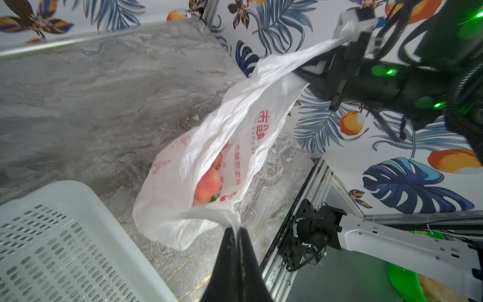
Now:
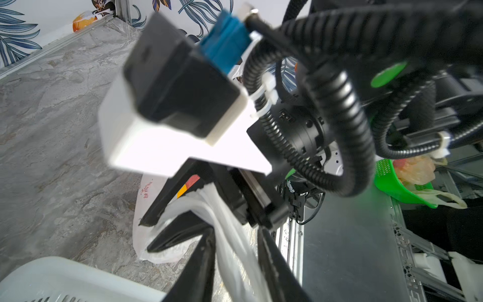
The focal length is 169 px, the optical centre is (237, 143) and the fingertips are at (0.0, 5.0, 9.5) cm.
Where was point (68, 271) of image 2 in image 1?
[90, 202]
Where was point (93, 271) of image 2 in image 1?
[107, 212]
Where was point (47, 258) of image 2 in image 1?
[81, 184]
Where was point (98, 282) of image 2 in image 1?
[107, 224]
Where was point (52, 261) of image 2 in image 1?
[84, 188]
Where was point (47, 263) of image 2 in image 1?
[79, 188]
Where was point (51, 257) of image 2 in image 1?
[84, 185]
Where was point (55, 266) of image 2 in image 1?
[84, 194]
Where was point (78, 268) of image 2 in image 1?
[98, 204]
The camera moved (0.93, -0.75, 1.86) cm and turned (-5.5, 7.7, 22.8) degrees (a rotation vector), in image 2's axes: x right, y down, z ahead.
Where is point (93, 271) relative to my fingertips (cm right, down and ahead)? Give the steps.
In image 1: (107, 212)
Lens distortion: small, but non-square pixels can throw off triangulation
Estimated depth ≈ 21.5 cm
Right of the camera ≈ -18.4 cm
Down from the camera ≈ 15.3 cm
From the fingertips = (right, down, depth) − fingertips = (-18.4, 15.3, 21.5) − (0.0, 5.0, 9.5) = (-18.4, 10.3, 12.0) cm
Between the fingers? no
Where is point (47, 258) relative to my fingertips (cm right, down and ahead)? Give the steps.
In image 1: (81, 184)
Lens distortion: small
Corrected for the turn = (81, 184) rotated by (5.5, -7.7, -22.8) degrees = (70, 239)
Parallax in x = 70 − 47 = 23 px
Pixels from centre = 70 − 237 = -167 px
Depth = (focal length × move right − pixels from centre × move ahead) / parallax = (169 × 0.93 − (-167) × 1.86) / 23 = (157.17 − (-310.62)) / 23 = 467.79 / 23 = 20.3 cm
Right of the camera ≈ -22.9 cm
Down from the camera ≈ 13.1 cm
From the fingertips = (right, down, depth) − fingertips = (-22.9, 13.1, 20.3) − (0.0, 5.0, 9.5) = (-22.9, 8.1, 10.8) cm
Between the fingers? no
